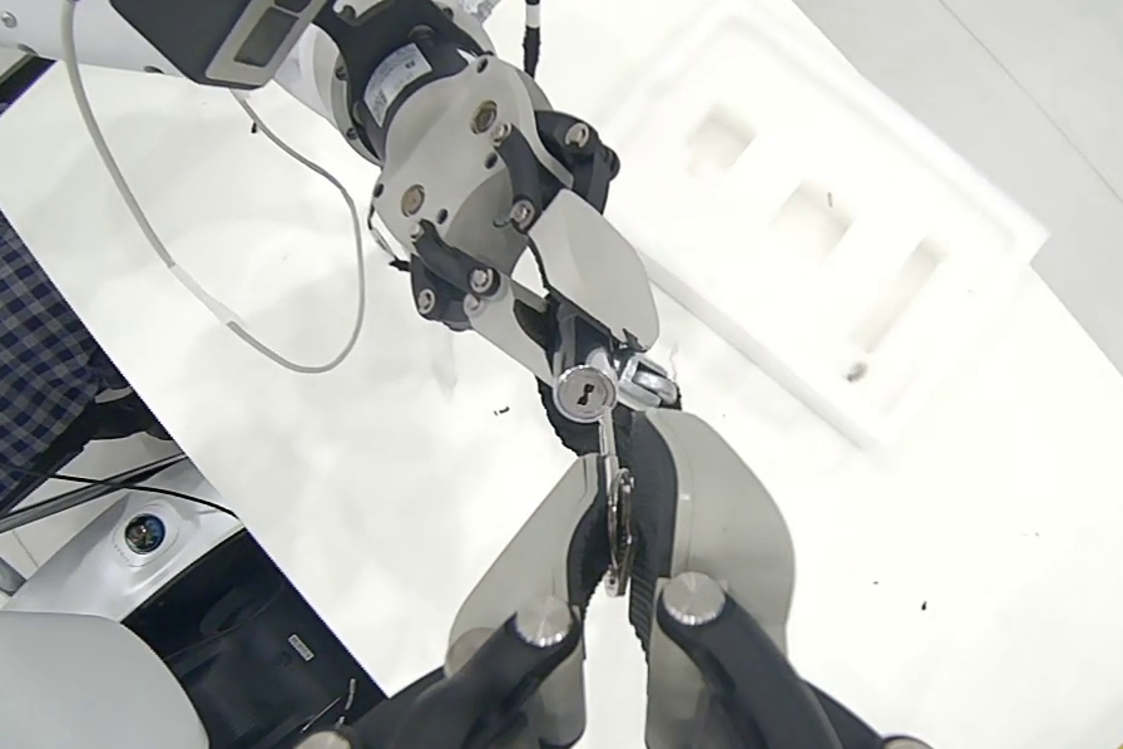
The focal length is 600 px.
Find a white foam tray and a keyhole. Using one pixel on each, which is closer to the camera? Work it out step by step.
White foam tray: at (844, 230), depth ≈ 44.2 cm
Keyhole: at (585, 392), depth ≈ 18.1 cm
Compare the depths: 18.1 < 44.2
Answer: keyhole
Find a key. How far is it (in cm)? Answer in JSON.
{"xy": [613, 496], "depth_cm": 11.5}
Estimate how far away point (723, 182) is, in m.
0.440
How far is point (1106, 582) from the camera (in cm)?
47.0
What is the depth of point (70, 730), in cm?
33.8
